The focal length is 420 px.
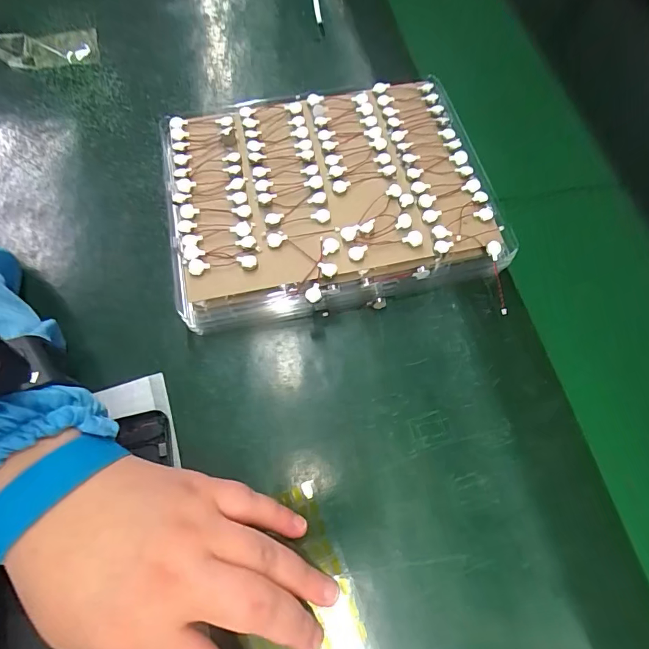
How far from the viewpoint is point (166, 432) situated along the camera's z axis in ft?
0.80

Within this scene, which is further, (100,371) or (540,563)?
(100,371)

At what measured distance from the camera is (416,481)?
0.24m

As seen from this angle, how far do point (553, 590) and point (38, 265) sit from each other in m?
0.37

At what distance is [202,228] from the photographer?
268 mm

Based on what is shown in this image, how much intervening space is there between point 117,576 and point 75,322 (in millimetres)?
167

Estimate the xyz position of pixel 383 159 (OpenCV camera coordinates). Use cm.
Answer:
(4.1, -11.3, 28.8)

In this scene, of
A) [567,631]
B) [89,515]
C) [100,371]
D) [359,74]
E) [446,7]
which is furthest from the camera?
[446,7]

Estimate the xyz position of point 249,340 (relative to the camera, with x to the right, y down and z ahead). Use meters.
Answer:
(-0.049, 0.010, 0.271)

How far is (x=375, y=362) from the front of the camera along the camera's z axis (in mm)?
270

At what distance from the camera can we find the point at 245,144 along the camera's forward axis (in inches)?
11.54

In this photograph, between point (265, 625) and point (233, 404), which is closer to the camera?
point (265, 625)

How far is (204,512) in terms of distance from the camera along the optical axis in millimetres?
196

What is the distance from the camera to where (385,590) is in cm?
21.6

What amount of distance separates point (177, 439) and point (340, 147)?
0.22 metres

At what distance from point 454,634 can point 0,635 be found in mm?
219

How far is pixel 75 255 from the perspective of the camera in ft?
0.96

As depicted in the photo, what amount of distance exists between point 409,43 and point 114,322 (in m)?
0.62

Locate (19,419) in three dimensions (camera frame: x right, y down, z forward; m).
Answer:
(-0.132, 0.041, 0.182)

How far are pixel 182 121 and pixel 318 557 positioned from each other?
11.69 inches

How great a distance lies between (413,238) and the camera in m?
0.26

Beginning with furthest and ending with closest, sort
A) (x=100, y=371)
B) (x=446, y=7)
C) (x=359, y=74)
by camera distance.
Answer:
(x=446, y=7)
(x=359, y=74)
(x=100, y=371)

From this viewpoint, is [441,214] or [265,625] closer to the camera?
[265,625]
